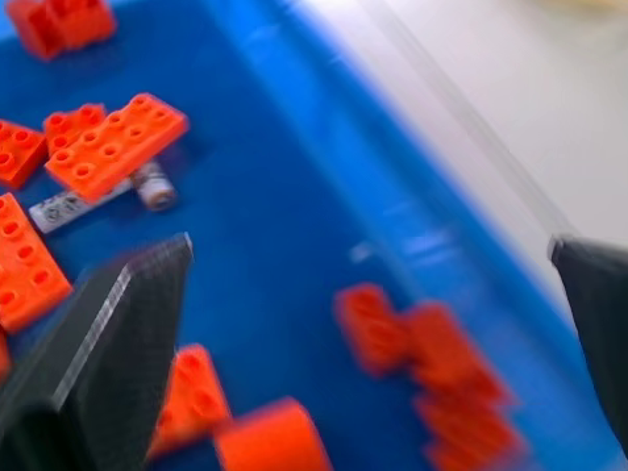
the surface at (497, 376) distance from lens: 18.7 cm
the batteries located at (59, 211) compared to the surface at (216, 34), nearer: the batteries located at (59, 211)
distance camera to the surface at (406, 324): 19.3 cm
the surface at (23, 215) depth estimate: 22.2 cm
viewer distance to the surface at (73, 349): 6.1 cm
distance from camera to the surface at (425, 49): 30.8 cm
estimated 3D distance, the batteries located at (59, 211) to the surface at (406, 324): 15.7 cm
